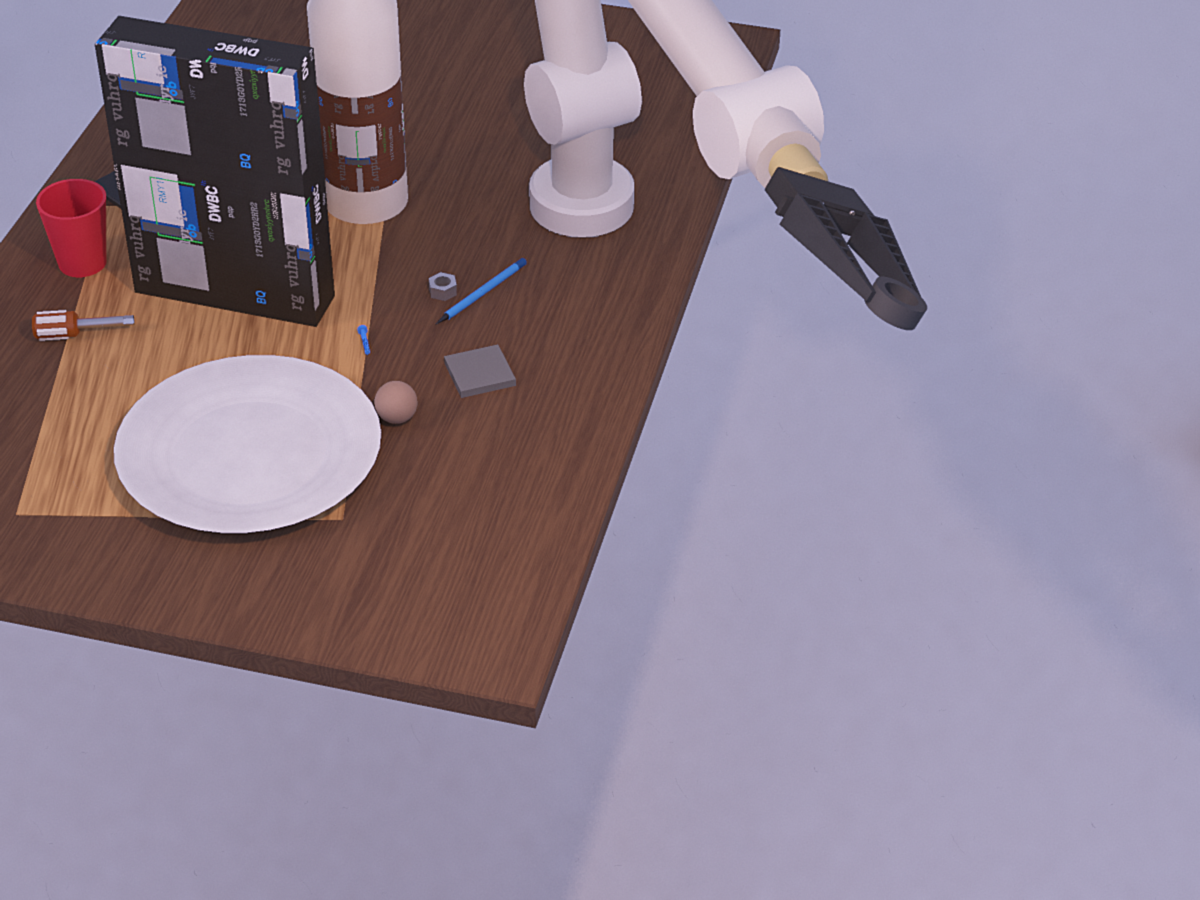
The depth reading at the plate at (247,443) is 2.07 meters.
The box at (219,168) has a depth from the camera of 2.10 meters.
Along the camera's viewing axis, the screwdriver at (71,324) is 2.17 meters out.
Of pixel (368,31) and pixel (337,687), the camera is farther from pixel (368,31).
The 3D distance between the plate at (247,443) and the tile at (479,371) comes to 0.23 meters.
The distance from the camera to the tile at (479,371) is 2.15 meters.
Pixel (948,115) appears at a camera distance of 3.87 meters.
